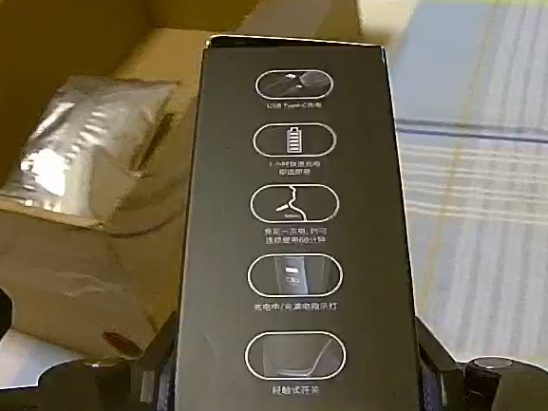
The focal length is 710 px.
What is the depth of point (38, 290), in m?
0.35
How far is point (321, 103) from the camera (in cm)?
13.9
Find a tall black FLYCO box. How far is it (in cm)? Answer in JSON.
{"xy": [292, 265], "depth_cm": 11.7}
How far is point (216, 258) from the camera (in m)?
0.12
